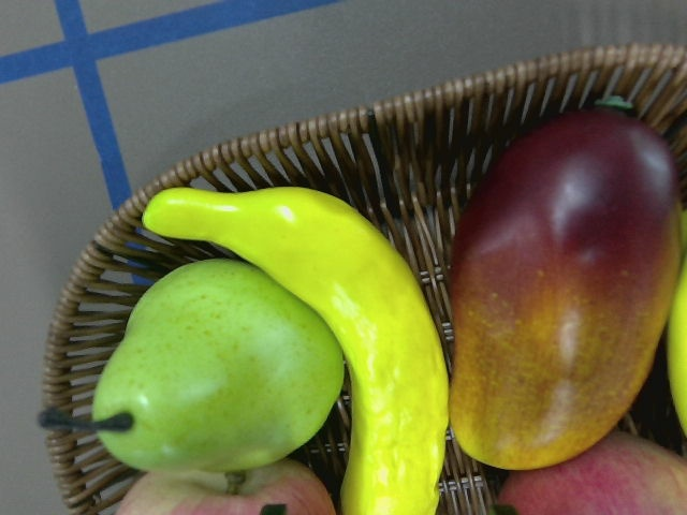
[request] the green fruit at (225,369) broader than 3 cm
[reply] Yes.
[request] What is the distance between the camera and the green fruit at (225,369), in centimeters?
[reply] About 14.2 cm.
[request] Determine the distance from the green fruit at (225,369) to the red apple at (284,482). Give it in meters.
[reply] They're about 0.061 m apart.
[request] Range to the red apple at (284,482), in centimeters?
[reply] About 17.6 cm.
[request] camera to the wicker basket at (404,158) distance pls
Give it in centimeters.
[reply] Its depth is about 16.8 cm.
